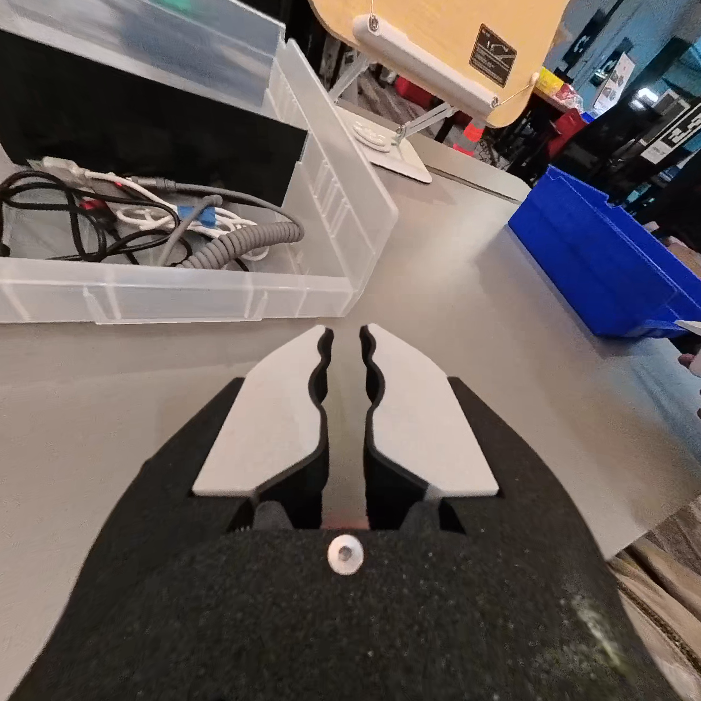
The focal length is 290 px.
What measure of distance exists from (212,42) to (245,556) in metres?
0.41

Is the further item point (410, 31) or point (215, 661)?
point (410, 31)

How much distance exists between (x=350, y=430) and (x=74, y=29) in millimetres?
400

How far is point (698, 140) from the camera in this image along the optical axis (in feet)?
10.93

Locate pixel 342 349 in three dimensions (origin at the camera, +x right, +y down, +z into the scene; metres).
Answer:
(-0.006, -0.001, 0.229)

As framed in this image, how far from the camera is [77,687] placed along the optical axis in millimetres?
37

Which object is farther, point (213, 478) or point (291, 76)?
point (291, 76)

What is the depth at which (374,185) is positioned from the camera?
177mm

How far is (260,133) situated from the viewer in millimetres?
227

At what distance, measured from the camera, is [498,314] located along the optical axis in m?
0.36

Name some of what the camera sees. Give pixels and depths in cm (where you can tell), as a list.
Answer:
- coiled grey cable (246,242)
- blue tie (203,217)
- clear plastic bin (171,299)
- black divider (152,125): 20.2 cm

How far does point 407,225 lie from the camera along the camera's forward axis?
0.39 m

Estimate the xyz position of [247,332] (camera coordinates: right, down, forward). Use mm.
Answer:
(-71, -13, 204)

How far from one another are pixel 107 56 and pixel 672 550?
216.1 centimetres

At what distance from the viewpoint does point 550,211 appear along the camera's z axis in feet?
1.59

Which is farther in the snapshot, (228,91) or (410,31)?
(410,31)

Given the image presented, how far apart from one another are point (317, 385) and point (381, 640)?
6.4 centimetres

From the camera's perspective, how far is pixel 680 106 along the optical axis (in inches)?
85.92
